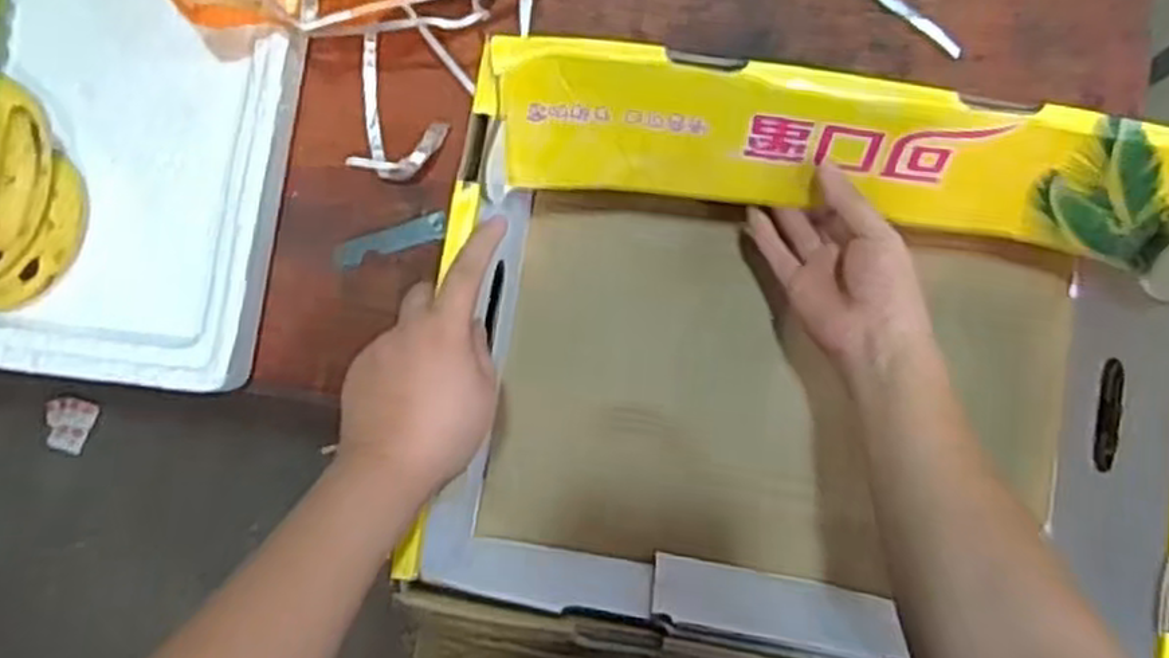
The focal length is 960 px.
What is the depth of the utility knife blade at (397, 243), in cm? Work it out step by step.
Edge pixels: (335, 256), (445, 226)
True span ≈ 8.6 cm
Apparent span = √((445 - 335)² + (256 - 226)²) = 114 px
Depth = focal length · true span / apparent span = 960 · 8.6 / 114 = 72.4 cm
